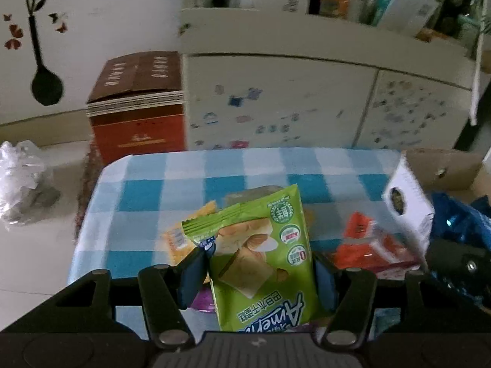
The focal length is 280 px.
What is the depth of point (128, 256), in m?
0.273
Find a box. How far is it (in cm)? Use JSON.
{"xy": [136, 100], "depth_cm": 49.8}
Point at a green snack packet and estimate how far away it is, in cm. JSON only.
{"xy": [261, 267], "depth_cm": 12.9}
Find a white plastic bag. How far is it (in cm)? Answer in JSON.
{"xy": [19, 179], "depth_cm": 52.0}
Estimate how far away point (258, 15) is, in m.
0.282
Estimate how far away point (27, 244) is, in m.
0.535
